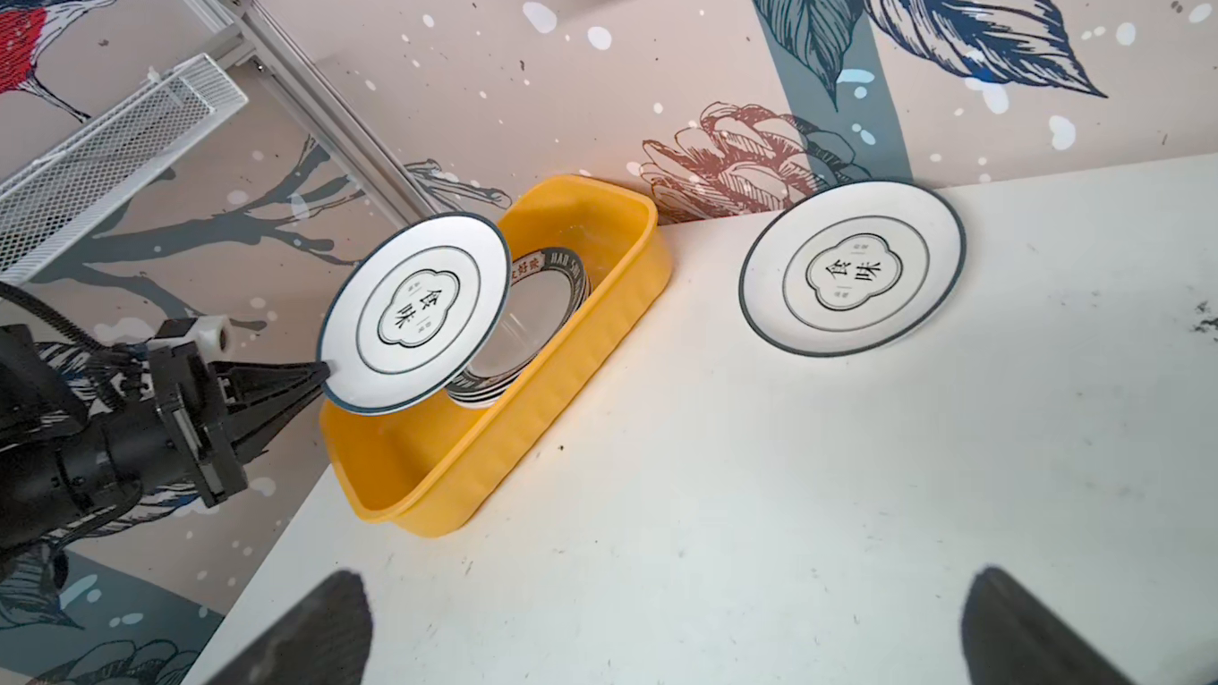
Query: What does the plate seen at (x=852, y=265) measure across?
Result: 180 millimetres
Query: Compare the depth of the plate seen at (x=852, y=265) and the plastic bin. Which is farther?
Result: the plastic bin
